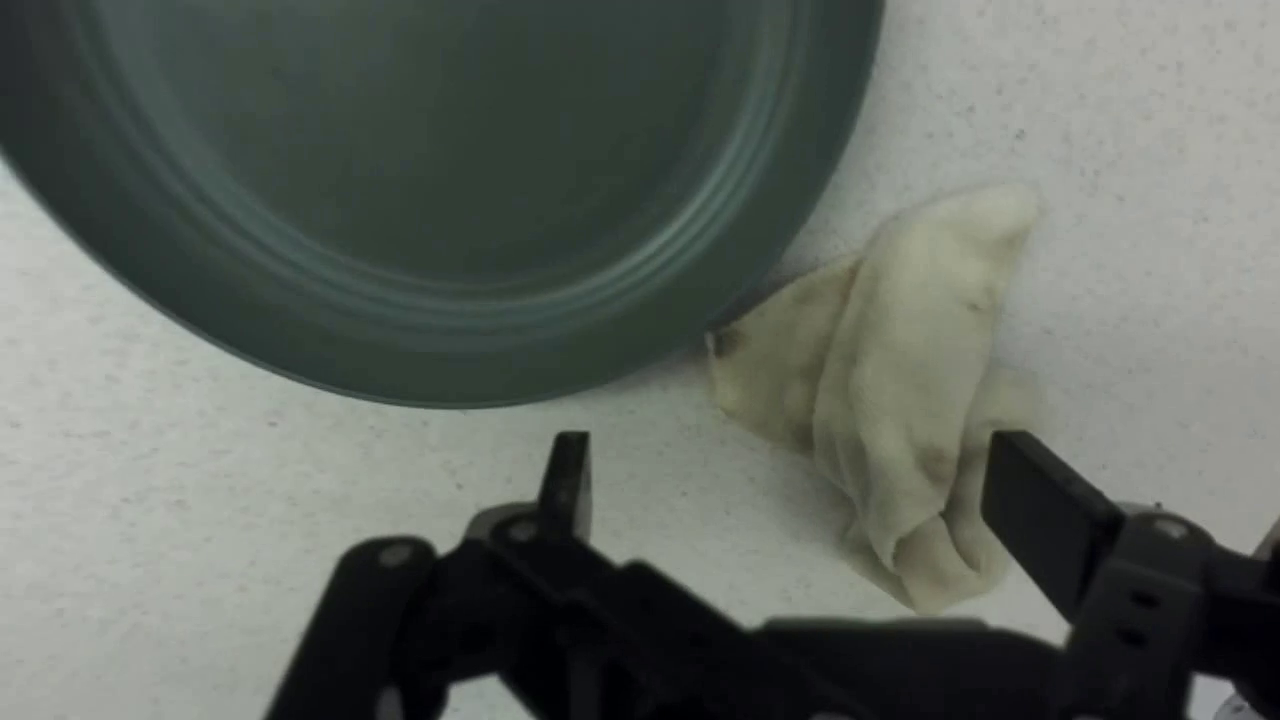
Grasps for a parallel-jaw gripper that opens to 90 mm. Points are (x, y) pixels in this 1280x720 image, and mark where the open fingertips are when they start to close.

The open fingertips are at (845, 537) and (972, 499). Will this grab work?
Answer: Yes

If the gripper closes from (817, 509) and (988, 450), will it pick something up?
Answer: Yes

